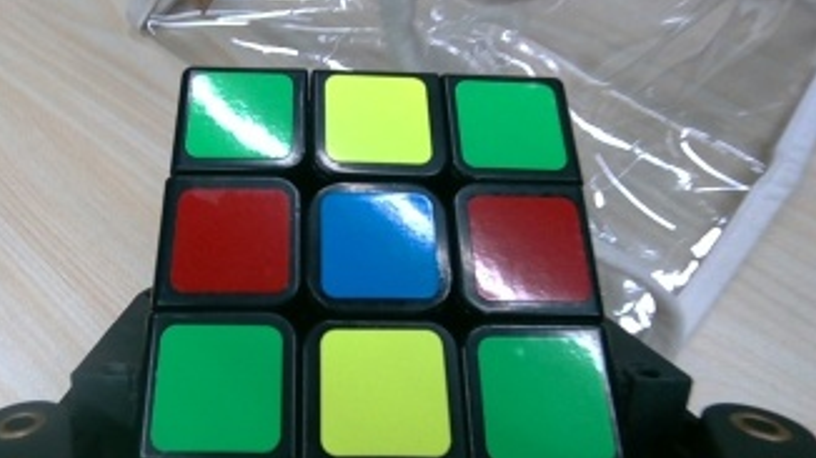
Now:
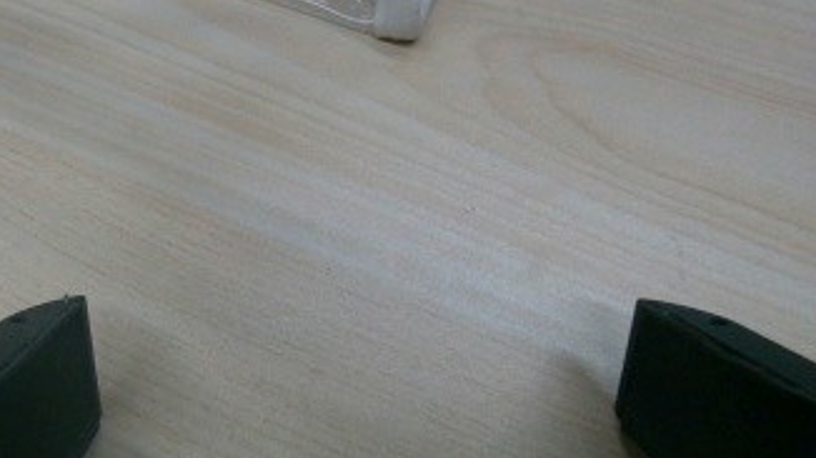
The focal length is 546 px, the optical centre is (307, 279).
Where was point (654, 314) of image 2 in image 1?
on the gripper
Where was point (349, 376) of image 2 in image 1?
out of view
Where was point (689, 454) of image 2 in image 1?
on the gripper
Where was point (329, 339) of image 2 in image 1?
out of view
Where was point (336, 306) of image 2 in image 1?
out of view
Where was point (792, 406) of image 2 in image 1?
on the gripper
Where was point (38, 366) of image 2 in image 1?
on the gripper
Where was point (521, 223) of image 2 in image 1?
out of view
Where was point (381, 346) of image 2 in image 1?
out of view
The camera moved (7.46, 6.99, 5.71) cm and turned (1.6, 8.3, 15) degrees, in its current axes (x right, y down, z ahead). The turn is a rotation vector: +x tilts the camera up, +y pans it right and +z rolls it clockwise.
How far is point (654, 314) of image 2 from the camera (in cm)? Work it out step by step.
Match in image 1: it moves with the camera, so can't triangulate
Estimated depth ≈ 7.6 cm
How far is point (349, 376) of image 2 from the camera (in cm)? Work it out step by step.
Match in image 1: out of view, so can't triangulate
Estimated depth ≈ 10.0 cm
